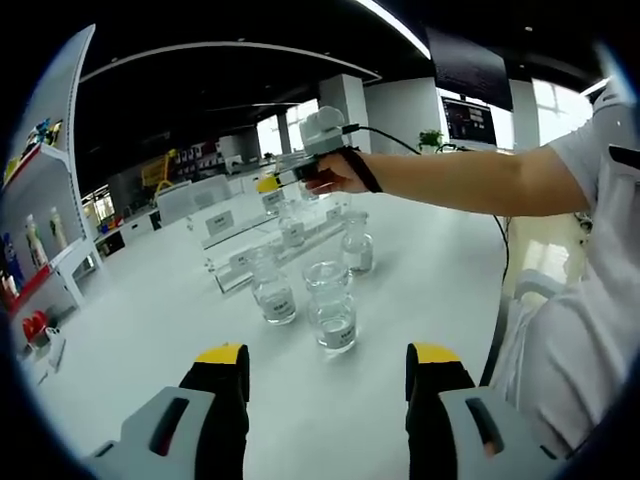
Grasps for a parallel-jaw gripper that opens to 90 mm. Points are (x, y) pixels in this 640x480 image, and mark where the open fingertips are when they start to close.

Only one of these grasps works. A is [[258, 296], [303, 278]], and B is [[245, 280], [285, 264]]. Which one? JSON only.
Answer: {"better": "B", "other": "misses"}

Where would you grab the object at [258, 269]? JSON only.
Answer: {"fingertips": [[238, 289], [295, 261]]}

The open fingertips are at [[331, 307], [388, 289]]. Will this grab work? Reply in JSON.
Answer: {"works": false, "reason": "finger_hits_object"}

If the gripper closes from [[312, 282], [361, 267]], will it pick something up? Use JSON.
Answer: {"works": false, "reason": "slips"}

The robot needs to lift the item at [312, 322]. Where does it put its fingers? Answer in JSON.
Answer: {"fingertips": [[297, 304], [363, 293]]}

